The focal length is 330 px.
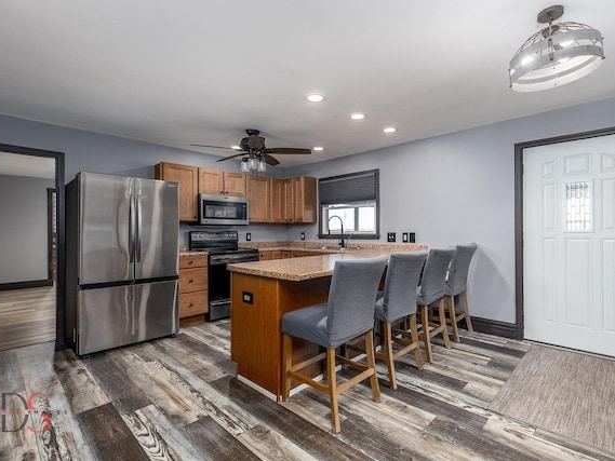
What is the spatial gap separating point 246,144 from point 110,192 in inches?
55.4

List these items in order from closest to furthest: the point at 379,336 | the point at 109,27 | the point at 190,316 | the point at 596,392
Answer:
the point at 109,27
the point at 596,392
the point at 379,336
the point at 190,316

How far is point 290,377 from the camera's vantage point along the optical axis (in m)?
2.19

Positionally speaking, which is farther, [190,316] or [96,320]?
[190,316]

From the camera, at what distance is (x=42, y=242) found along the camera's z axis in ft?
23.0

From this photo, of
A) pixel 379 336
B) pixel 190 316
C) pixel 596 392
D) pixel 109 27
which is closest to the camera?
pixel 109 27

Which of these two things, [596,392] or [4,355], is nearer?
[596,392]

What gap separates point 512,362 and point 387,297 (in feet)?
4.92

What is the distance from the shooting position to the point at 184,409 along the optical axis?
85.5 inches

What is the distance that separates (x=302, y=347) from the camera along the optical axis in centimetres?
242

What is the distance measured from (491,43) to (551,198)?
6.43ft

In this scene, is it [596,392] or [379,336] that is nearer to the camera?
[596,392]

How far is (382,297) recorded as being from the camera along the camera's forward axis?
2.73 metres

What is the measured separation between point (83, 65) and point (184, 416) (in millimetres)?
2453

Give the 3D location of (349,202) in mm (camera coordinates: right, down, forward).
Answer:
(655, -433, 5049)

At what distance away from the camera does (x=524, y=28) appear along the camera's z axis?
1.85 meters

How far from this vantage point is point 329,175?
5.37 meters

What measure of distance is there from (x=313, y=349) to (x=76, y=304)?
2.37 m

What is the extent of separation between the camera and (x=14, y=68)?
2.40m

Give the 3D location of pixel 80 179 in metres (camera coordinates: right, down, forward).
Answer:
(-2.10, -0.47, 3.13)

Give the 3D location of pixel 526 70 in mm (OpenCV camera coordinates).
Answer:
(1073, -781, 1564)

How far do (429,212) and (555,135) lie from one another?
1.48 m

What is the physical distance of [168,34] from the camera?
1965mm
